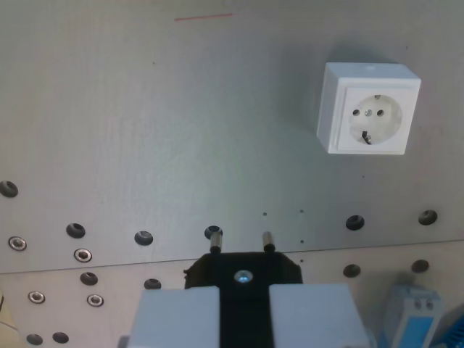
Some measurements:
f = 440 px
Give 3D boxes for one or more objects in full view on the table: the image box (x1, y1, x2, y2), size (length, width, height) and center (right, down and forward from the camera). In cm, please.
white power socket: [317, 63, 421, 154]; [6.3, 6.1, 5.2]; [10.5, -5.5, 35.4] cm

